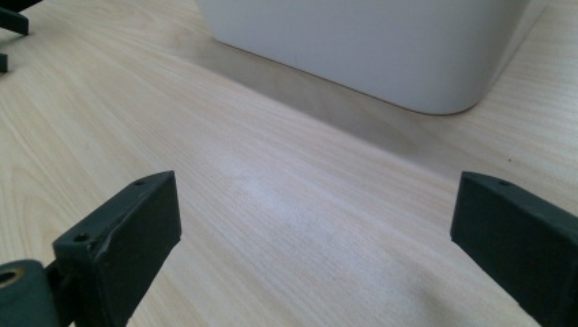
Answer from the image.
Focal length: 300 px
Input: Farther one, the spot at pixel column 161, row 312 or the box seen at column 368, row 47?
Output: the box seen at column 368, row 47
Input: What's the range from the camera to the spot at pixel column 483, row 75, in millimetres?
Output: about 148 mm
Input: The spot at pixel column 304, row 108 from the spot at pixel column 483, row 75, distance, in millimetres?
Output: about 101 mm
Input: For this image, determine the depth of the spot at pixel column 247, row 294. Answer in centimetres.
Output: about 13.3 cm
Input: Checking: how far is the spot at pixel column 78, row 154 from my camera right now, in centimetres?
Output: about 21.7 cm
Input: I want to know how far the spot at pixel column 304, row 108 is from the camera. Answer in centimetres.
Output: about 19.9 cm
